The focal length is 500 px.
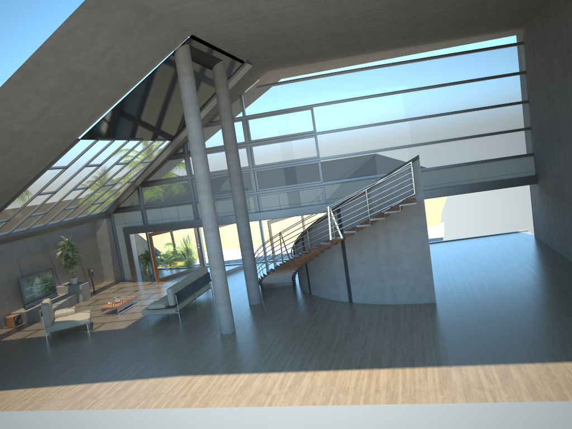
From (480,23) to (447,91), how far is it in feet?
8.88

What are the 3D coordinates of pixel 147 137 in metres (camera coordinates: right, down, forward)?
(-4.27, -2.39, 15.30)

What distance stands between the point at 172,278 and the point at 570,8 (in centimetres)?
1577

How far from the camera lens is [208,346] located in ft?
37.5

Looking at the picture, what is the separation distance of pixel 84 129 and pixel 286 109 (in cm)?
741

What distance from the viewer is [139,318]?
1464cm

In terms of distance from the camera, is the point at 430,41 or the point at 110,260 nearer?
the point at 430,41

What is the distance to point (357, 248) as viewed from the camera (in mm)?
12731

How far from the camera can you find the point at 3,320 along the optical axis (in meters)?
15.9

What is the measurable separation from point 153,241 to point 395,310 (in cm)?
1084

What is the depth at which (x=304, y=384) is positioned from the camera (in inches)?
347

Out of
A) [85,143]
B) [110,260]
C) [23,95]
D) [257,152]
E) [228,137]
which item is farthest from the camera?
[110,260]

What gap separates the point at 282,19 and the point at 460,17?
5.36 meters

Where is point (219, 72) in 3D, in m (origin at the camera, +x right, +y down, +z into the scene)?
(-1.84, -3.92, 13.66)

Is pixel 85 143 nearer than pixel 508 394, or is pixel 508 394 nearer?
pixel 508 394

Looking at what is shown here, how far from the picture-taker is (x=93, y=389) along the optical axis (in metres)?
9.93

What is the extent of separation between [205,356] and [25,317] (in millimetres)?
8583

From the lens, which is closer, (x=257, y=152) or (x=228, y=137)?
(x=228, y=137)

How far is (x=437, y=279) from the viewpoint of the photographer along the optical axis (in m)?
14.2

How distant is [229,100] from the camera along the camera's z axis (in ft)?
45.4

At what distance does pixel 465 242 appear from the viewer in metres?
18.6

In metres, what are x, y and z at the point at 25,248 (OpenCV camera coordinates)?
(-9.04, 1.17, 17.18)

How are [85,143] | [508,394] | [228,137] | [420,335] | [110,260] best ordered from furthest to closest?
1. [110,260]
2. [228,137]
3. [85,143]
4. [420,335]
5. [508,394]
